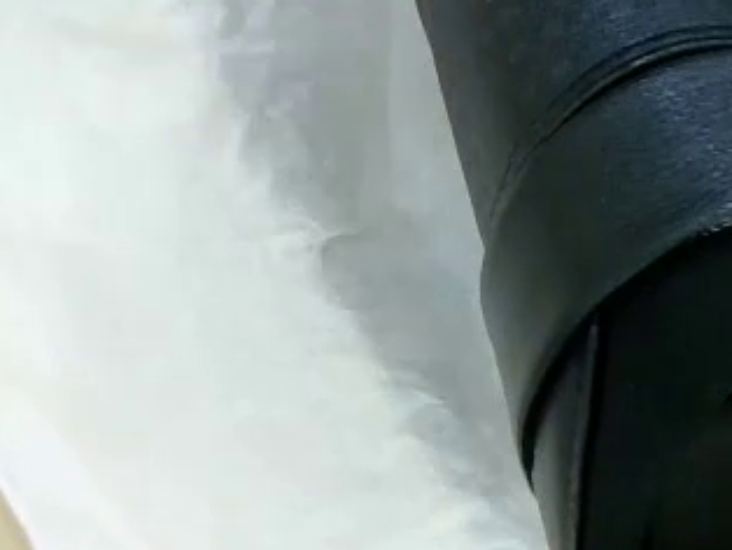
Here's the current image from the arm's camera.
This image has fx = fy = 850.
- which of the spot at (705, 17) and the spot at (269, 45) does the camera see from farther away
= spot at (269, 45)
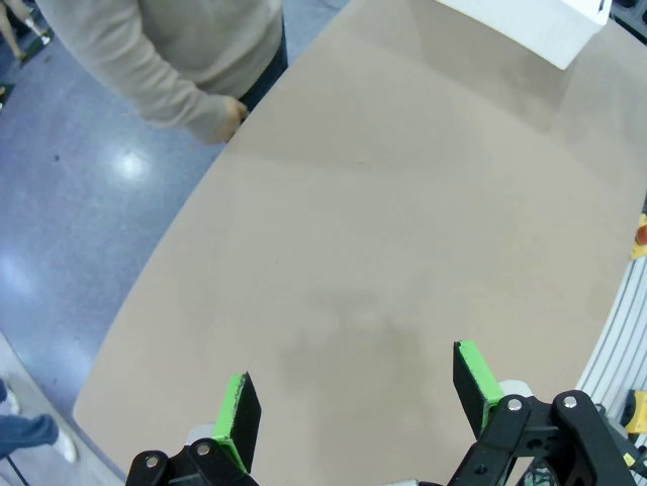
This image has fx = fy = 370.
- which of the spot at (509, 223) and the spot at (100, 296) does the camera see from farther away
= spot at (100, 296)
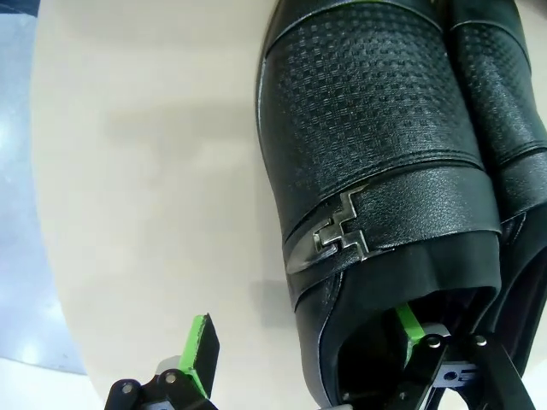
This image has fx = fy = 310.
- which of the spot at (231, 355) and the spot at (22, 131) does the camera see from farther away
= spot at (22, 131)
